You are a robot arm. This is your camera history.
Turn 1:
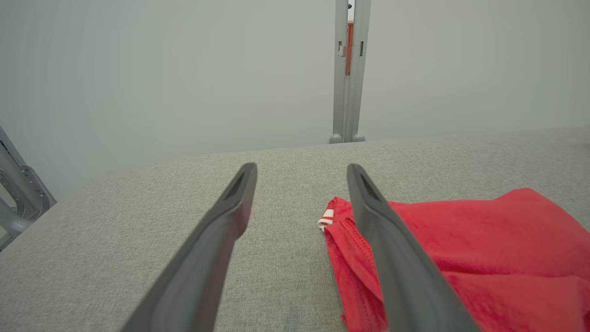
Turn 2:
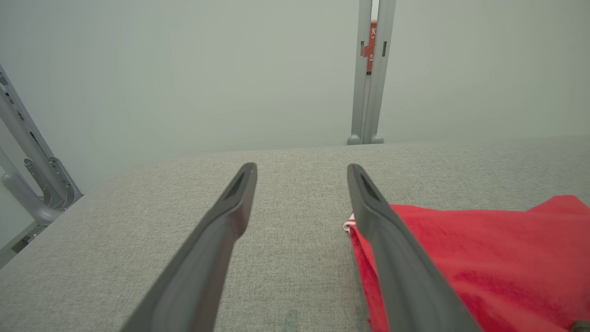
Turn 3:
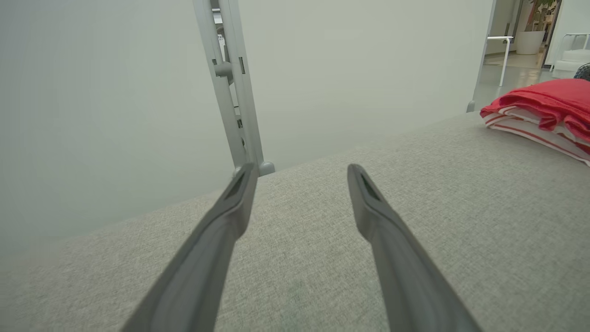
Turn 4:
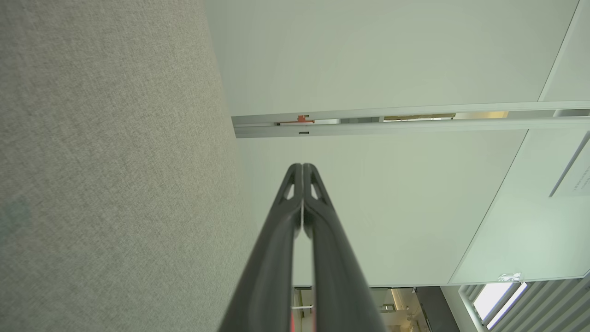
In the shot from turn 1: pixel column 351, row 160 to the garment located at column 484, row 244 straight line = 20 cm.
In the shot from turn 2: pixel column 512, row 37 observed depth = 54 cm.
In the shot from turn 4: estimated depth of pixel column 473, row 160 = 80 cm.
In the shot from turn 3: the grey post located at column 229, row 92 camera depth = 52 cm.
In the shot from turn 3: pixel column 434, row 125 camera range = 41 cm.
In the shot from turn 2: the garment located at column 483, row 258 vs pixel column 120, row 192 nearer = The garment located at column 483, row 258.
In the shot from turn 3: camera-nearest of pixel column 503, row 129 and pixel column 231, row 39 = Pixel column 503, row 129.
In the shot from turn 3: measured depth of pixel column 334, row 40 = 56 cm.
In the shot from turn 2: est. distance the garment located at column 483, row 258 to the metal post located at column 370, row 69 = 55 cm.
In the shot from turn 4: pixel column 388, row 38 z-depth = 61 cm.
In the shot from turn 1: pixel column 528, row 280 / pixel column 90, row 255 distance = 35 cm.
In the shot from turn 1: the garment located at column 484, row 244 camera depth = 15 cm.
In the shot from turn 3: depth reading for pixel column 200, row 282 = 6 cm.
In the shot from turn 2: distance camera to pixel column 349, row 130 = 70 cm.
